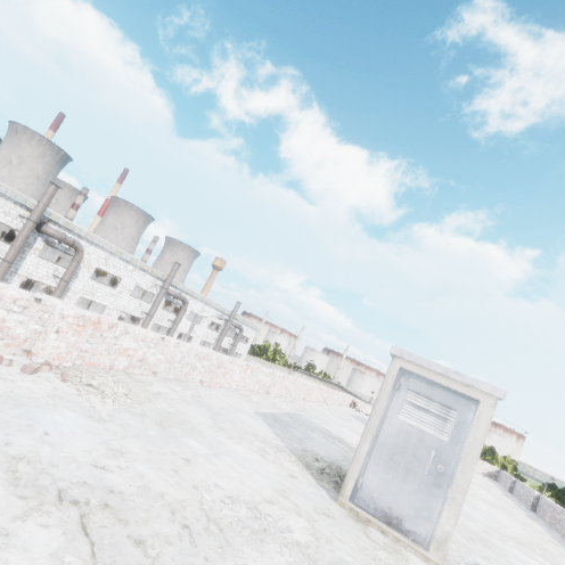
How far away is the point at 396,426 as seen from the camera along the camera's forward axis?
17.2 ft

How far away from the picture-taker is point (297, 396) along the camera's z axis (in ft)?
53.1

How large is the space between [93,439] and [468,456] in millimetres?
4483

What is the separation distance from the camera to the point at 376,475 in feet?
16.9

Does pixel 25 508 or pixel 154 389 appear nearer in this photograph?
pixel 25 508

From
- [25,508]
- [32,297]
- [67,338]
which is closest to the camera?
[25,508]

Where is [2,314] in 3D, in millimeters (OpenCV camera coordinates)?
(-3487, 408, 4333)

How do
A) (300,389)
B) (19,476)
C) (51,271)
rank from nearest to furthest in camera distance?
1. (19,476)
2. (300,389)
3. (51,271)

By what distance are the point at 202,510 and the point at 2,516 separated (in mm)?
1618

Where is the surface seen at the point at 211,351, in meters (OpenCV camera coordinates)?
(-1.80, 1.72, 9.01)

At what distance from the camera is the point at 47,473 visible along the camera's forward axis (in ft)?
8.68

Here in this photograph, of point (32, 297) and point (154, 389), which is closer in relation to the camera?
point (32, 297)

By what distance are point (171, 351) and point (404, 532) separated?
499 centimetres

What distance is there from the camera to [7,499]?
7.24ft

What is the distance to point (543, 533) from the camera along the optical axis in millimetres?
11955

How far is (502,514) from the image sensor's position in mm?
11801

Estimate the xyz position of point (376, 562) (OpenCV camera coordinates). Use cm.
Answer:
(97, 295, 399)

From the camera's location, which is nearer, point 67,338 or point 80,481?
point 80,481

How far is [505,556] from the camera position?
6879 mm

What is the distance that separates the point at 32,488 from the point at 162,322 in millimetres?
35371

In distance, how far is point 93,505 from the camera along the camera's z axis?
101 inches

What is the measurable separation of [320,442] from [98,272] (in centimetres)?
4554

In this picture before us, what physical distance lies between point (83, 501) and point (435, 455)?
4.28 metres
